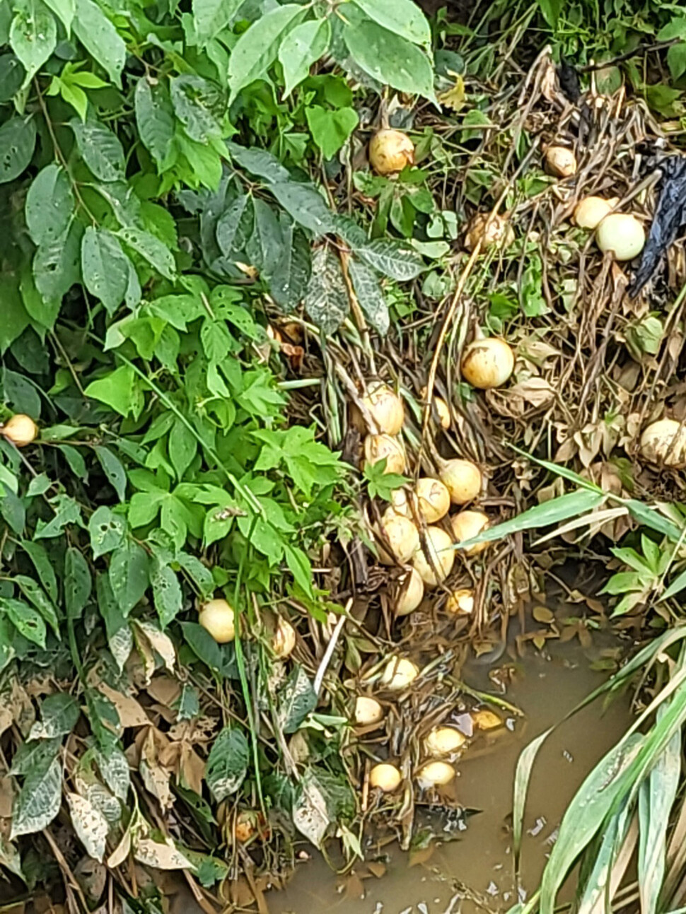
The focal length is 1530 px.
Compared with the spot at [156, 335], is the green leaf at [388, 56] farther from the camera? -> no
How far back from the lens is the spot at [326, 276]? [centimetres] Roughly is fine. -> Estimated at 214 cm.
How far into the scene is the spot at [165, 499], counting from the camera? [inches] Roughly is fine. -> Looks like 78 in.
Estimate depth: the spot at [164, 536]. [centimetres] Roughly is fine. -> 197 cm.
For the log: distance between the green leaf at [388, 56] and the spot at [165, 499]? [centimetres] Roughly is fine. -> About 72 cm, straight-line.
